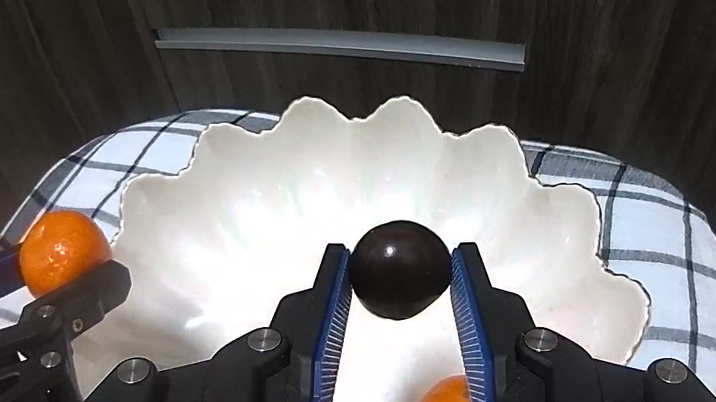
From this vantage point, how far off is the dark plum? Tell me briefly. Close to 4.3 inches.
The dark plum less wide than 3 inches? yes
